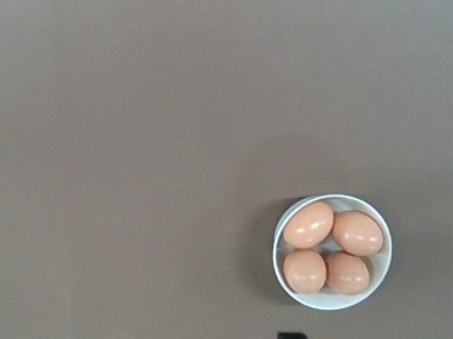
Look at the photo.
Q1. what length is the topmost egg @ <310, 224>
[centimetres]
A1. 5.4

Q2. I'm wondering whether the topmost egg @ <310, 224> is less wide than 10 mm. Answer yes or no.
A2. No.

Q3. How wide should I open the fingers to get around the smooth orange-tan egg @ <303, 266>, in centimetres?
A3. 4.2

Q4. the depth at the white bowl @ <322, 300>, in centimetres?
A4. 58.4

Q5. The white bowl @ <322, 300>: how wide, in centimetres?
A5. 12.2

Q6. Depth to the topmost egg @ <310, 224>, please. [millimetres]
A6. 562

